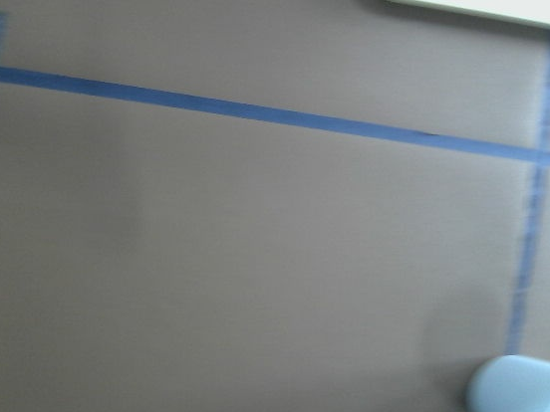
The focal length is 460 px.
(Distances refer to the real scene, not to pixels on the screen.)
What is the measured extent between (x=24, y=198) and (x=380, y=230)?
235 mm

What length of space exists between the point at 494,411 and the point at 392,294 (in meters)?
0.107

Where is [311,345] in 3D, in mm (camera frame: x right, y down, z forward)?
(25, 96, 318)

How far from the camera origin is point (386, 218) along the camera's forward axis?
0.330 metres

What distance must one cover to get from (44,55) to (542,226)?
369 mm

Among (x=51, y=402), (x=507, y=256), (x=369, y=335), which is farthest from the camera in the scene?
(x=507, y=256)

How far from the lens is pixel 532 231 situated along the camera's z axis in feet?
1.151

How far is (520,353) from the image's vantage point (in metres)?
0.347

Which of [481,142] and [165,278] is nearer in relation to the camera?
[165,278]

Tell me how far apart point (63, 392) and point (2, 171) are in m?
0.143

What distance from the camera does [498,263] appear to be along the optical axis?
345 mm

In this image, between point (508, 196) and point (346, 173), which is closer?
point (346, 173)

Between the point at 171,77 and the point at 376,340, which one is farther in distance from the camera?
the point at 376,340

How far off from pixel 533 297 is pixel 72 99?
1.163 ft

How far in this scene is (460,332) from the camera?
0.339m

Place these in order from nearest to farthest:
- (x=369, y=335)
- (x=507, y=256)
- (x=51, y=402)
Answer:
1. (x=51, y=402)
2. (x=369, y=335)
3. (x=507, y=256)

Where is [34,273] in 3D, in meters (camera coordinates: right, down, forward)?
(-0.149, 0.042, 0.284)

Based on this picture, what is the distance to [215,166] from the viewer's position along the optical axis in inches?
12.12

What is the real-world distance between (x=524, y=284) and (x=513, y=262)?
0.019 m

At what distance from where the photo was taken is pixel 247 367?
0.309 meters

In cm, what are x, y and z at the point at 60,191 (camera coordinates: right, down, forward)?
(-13.5, -0.9, 28.8)

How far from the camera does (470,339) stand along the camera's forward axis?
34.0 cm

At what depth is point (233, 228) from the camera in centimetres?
30.9
